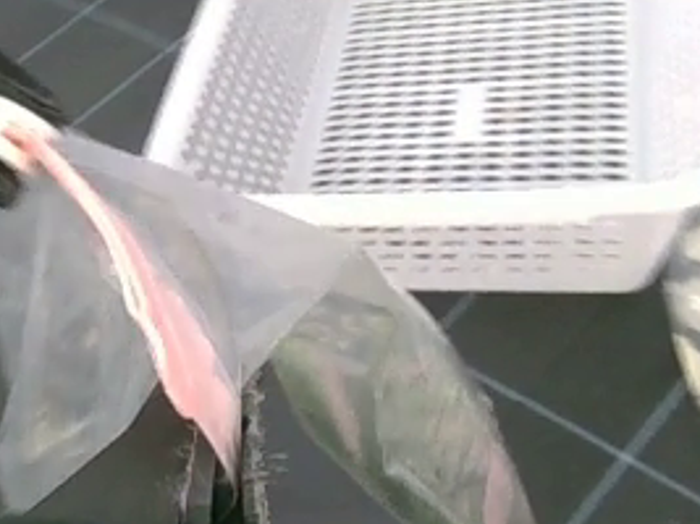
range to the point at x=90, y=480: 9.2 cm.
the point at x=426, y=158 z distance from camera: 59.0 cm.
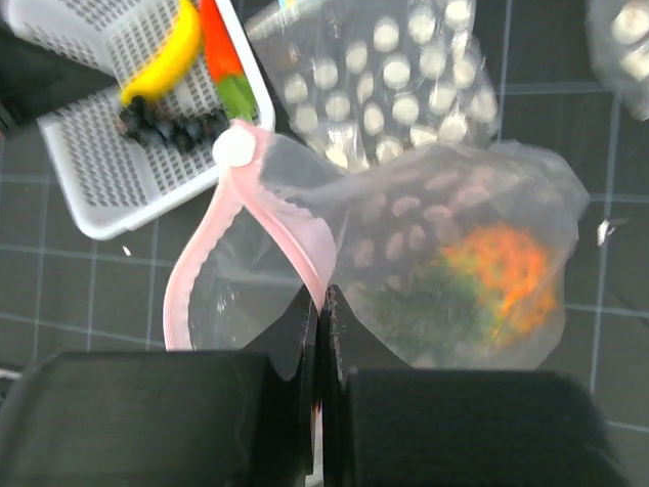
range to the point at x=549, y=33: 40.1 cm.
the point at x=610, y=138 z distance from camera: 38.5 cm.
